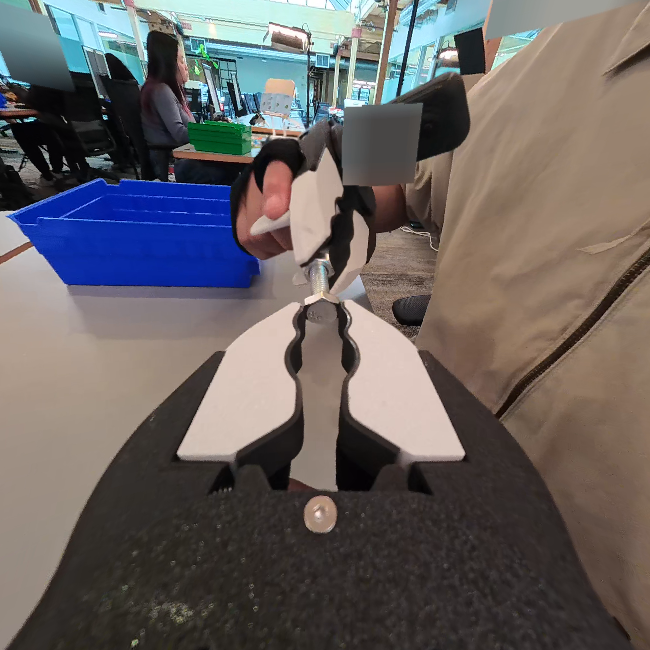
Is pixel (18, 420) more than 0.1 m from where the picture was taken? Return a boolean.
True
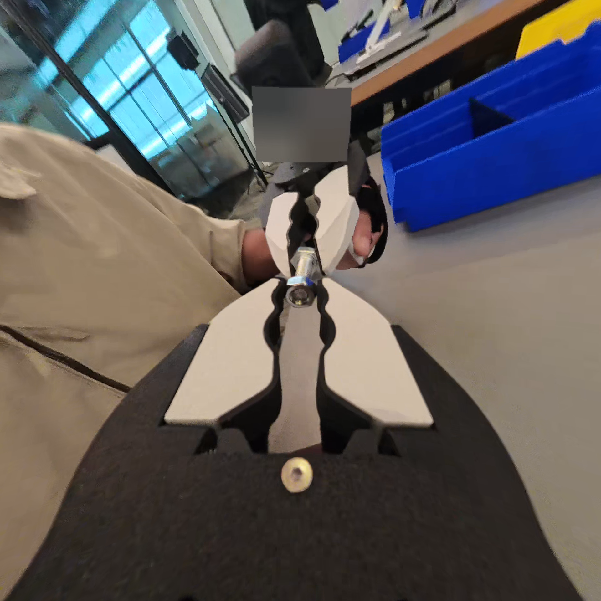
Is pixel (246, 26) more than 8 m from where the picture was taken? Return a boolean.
False
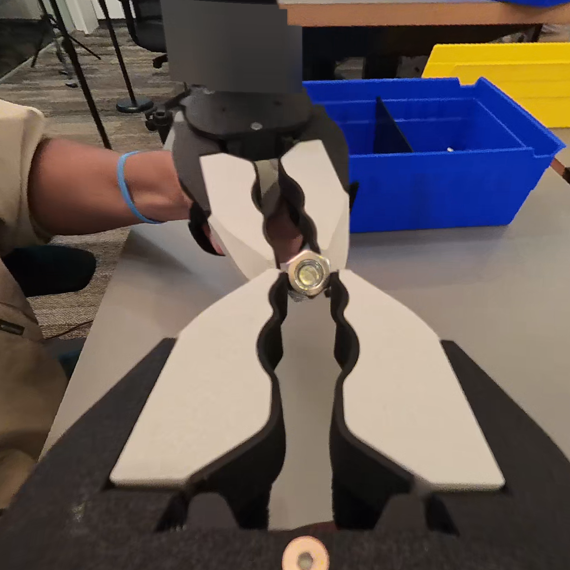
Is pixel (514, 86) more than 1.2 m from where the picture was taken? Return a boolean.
False
